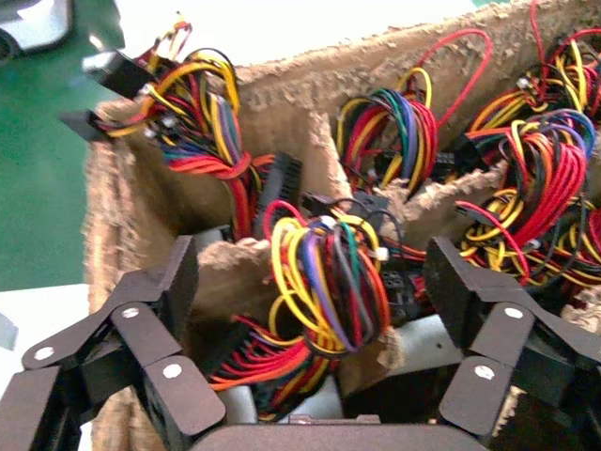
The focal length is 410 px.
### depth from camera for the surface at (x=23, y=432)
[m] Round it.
0.07 meters.

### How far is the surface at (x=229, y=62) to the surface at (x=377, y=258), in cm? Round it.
13 centimeters.

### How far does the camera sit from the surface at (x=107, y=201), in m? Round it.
0.20 meters.

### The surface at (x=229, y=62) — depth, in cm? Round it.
21 centimeters.

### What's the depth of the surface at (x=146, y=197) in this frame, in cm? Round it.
23 centimeters.

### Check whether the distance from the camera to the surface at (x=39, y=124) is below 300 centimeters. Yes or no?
Yes.

